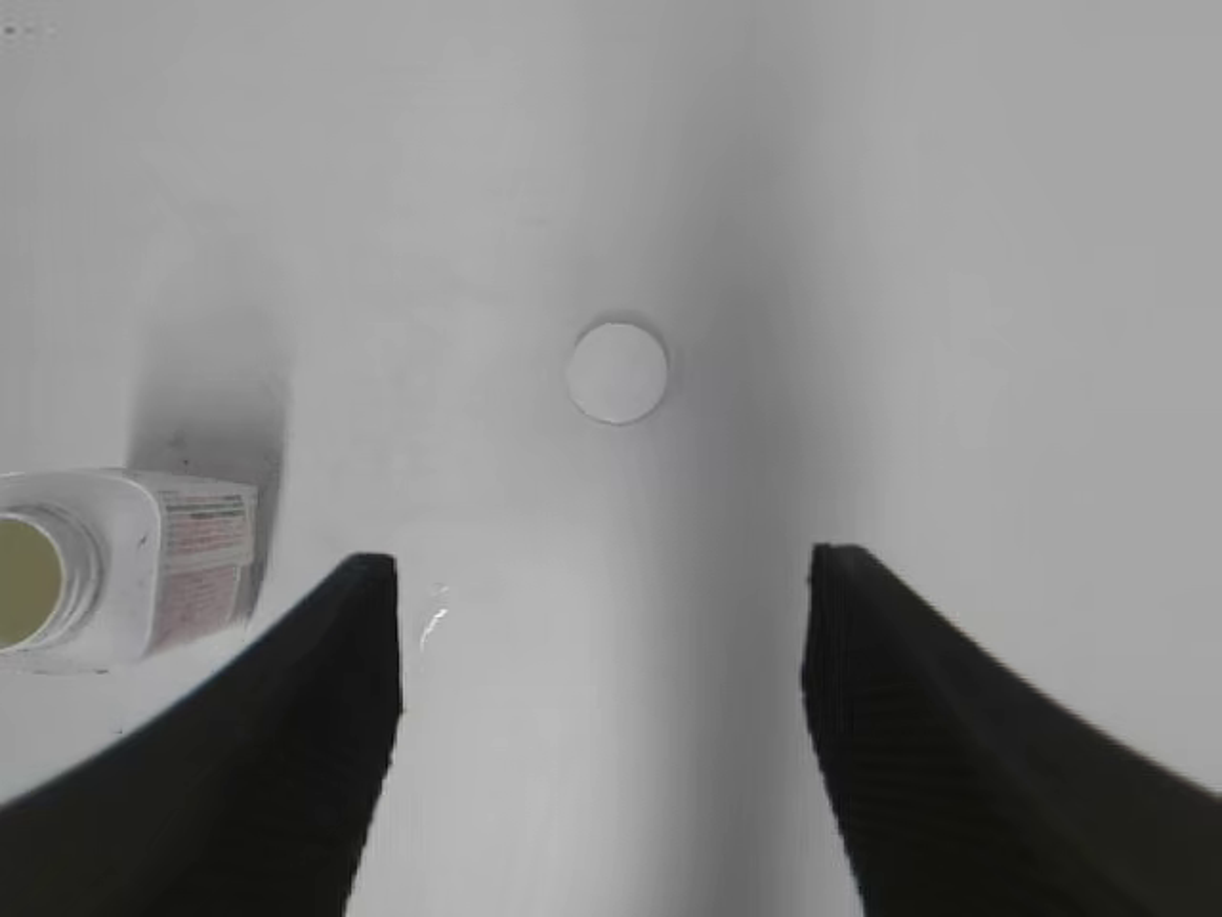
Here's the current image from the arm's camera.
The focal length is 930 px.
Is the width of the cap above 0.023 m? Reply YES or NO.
YES

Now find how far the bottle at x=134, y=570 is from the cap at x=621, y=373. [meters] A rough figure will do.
roughly 0.18 m

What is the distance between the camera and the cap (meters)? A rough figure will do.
roughly 0.36 m

